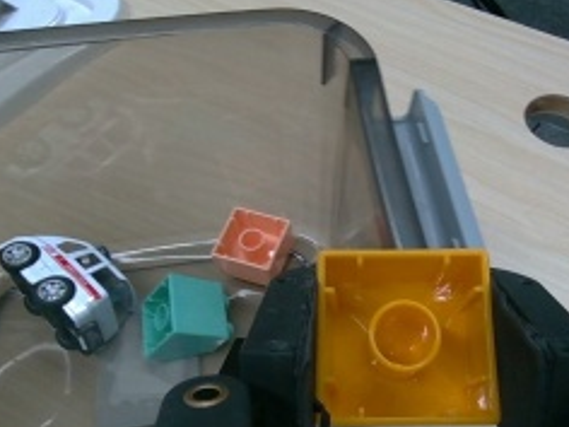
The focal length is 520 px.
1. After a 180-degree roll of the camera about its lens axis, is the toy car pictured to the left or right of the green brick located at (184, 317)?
Right.
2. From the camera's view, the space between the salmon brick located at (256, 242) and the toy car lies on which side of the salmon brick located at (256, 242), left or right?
Left.
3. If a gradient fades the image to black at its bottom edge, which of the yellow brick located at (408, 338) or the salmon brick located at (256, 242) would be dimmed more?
The yellow brick.
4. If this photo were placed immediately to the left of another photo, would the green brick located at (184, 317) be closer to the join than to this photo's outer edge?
No.
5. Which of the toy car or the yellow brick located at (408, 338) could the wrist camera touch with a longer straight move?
The toy car.
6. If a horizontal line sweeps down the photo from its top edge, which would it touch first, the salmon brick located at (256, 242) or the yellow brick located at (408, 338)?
The salmon brick.
